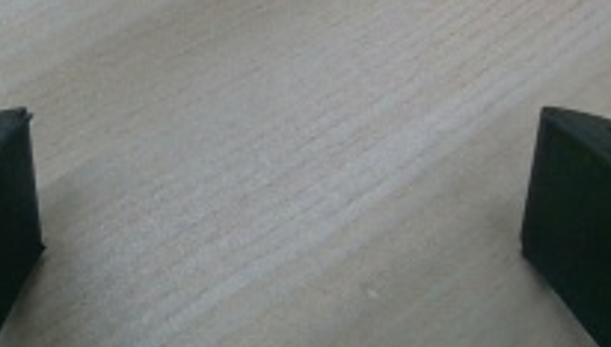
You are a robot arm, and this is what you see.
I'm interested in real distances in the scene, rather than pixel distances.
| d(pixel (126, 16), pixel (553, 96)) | 8.9 cm |
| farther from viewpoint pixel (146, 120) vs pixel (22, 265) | pixel (146, 120) |
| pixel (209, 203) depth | 11.7 cm |
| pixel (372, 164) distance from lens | 12.4 cm |
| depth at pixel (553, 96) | 13.4 cm |
